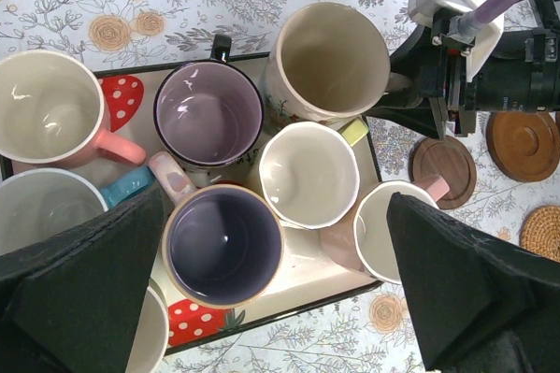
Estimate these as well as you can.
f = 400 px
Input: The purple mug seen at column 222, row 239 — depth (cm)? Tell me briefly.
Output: It's roughly 31.8 centimeters from the lens.
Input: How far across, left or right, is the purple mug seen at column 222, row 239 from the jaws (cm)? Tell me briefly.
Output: That's 4.4 centimeters to the left.
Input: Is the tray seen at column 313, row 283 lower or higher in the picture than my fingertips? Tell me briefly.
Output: In the picture, the tray seen at column 313, row 283 appears lower than the fingertips.
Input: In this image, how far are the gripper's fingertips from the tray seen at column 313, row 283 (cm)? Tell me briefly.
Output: It's 28.9 centimeters.
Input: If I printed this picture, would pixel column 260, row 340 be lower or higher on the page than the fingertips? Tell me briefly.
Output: Pixel column 260, row 340 is lower in the picture.
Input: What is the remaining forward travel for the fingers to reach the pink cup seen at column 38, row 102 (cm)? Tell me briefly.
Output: Around 17.3 centimeters to go.
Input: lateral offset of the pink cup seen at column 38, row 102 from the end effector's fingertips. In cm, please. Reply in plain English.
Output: 20.8 centimeters to the left to line up with the pink cup seen at column 38, row 102.
